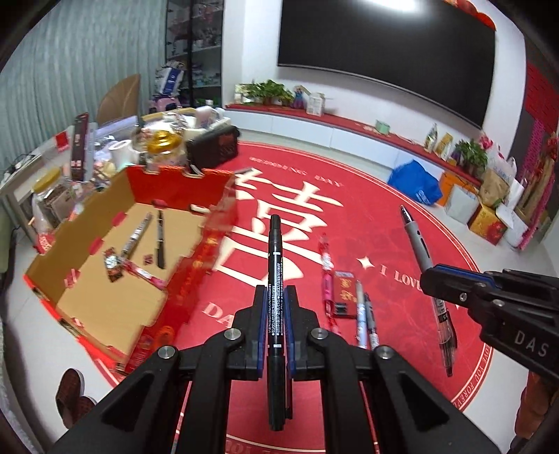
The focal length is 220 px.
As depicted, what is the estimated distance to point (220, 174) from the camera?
12.14 inches

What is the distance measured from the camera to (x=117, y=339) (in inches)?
7.64

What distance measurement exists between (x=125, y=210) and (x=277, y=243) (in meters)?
0.383

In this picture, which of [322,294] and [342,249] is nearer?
[322,294]

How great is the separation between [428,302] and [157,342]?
36.2 cm

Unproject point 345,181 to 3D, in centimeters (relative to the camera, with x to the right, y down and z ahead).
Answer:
(17.7, -14.2, 49.9)

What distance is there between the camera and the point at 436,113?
1.173m

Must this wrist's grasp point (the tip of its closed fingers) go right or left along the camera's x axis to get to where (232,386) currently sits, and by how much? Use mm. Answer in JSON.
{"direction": "left", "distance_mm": 43}

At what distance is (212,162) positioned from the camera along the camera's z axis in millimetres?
487

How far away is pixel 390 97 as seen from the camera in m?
1.319

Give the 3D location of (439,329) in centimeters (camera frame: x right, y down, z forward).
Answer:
(11.7, 6.5, 10.8)

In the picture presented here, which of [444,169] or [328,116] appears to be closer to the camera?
[444,169]

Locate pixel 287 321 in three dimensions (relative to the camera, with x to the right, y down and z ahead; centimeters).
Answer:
(0.6, 3.8, 9.3)

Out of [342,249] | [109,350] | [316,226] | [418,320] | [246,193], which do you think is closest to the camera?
[109,350]

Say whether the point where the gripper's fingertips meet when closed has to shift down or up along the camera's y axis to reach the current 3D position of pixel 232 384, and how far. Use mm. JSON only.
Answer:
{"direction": "down", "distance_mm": 118}

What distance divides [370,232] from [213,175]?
28.9 centimetres

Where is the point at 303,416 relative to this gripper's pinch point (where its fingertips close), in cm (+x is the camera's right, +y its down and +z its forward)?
(3.0, 14.6, 3.1)

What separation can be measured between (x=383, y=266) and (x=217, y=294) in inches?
9.98

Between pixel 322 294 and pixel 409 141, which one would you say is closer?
pixel 322 294

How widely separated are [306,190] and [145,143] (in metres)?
0.443

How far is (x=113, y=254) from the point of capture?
0.895 ft

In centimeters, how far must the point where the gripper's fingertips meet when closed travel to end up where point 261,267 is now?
16.9

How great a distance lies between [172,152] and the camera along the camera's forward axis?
42.6cm

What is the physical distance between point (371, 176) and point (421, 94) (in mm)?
1400

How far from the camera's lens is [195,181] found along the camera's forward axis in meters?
0.327

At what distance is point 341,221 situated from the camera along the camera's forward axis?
1.257 ft

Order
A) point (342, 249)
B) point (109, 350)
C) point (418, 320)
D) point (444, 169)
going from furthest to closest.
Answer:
1. point (444, 169)
2. point (342, 249)
3. point (418, 320)
4. point (109, 350)
